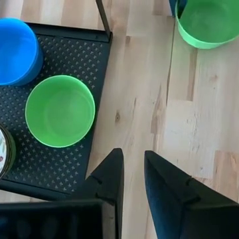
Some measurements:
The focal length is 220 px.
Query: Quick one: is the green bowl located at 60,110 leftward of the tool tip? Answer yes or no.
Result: yes
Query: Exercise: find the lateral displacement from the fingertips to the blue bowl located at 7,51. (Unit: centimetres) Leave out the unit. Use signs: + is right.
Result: -22.0
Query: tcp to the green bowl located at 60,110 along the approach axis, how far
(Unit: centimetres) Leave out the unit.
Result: 27.6
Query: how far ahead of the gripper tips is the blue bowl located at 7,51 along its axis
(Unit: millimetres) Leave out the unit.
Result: 333
